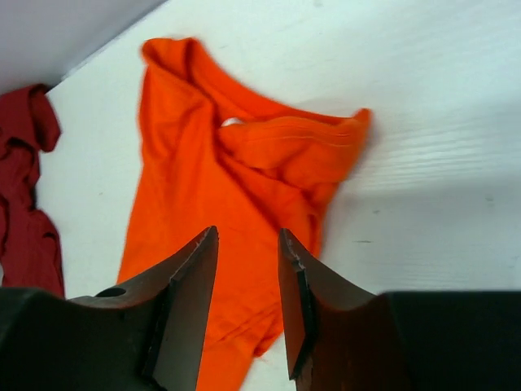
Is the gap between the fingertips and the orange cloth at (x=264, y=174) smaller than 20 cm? yes
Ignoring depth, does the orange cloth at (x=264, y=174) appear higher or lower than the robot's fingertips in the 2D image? higher
